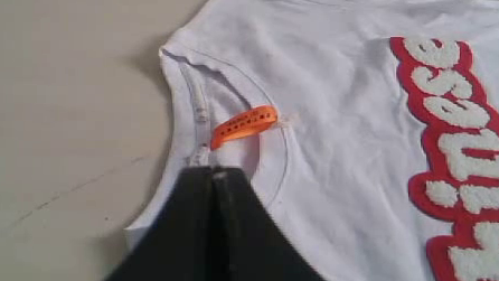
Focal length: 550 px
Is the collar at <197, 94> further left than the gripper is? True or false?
true
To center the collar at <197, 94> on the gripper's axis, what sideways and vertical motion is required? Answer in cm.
1.1 centimeters left and 9.8 centimeters down
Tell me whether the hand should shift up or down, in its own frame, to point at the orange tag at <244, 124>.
down
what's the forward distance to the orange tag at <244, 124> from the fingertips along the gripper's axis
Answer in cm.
22.9 centimeters
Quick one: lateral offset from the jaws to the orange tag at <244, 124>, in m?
0.022 meters right
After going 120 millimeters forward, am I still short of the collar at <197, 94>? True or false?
true
